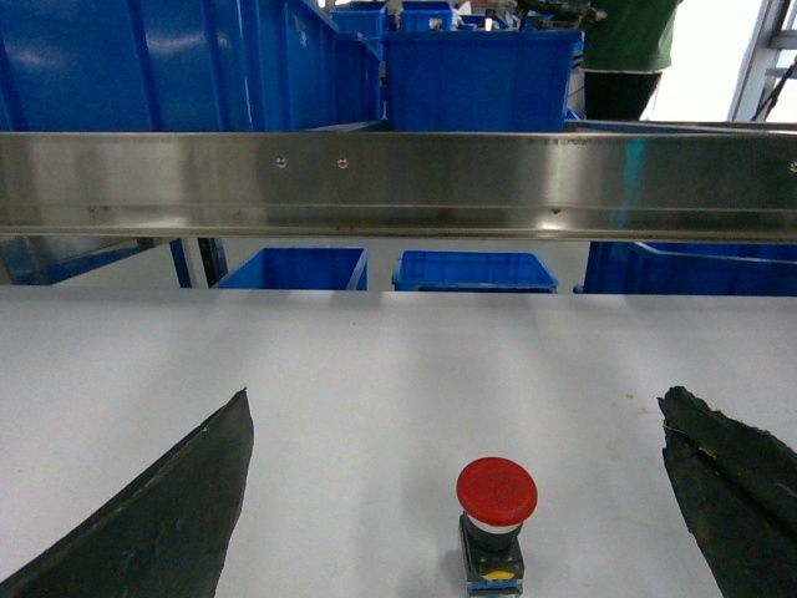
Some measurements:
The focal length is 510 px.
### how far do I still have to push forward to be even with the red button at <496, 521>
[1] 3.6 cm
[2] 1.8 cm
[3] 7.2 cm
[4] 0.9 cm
[3] 7.2 cm

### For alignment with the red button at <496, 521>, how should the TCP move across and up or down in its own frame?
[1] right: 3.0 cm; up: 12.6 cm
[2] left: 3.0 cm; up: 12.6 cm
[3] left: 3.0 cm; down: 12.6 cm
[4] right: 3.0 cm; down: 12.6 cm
[4] right: 3.0 cm; down: 12.6 cm

